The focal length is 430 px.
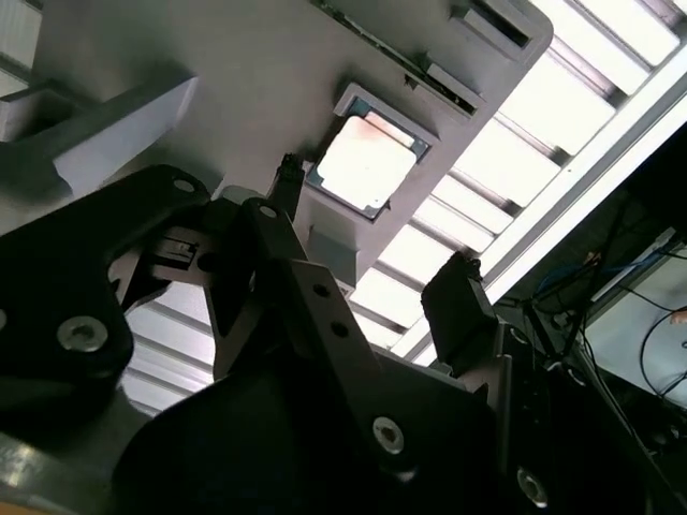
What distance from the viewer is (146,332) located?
0.330 meters

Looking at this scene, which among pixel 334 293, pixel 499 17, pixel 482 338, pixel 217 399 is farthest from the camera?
pixel 499 17

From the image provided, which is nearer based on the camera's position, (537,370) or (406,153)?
(537,370)

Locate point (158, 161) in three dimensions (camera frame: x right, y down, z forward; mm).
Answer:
(-107, -55, 247)

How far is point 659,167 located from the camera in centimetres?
104.1

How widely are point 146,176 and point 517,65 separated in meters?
0.191

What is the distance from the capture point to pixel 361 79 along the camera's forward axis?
0.219m

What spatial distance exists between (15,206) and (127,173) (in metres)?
0.159

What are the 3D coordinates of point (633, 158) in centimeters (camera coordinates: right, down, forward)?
(17.0, -5.7, 24.5)

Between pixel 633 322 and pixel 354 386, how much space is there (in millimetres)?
1447

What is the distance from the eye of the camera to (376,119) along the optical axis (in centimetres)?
21.9

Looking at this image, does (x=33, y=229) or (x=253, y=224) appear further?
(x=253, y=224)

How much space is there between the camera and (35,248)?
0.070 m

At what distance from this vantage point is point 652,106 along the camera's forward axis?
0.229 m

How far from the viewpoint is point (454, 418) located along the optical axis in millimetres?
80

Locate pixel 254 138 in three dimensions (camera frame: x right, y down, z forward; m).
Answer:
(-0.048, -0.065, 0.238)

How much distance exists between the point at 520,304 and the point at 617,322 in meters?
0.298

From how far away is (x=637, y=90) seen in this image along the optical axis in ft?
0.739

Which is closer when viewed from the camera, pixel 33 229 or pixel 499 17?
pixel 33 229

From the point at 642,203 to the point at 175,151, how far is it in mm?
1205

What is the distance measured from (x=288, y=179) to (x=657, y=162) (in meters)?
1.232

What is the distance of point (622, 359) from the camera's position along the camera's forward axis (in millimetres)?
1317

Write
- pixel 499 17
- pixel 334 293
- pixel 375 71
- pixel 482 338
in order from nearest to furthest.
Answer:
pixel 334 293 → pixel 482 338 → pixel 499 17 → pixel 375 71
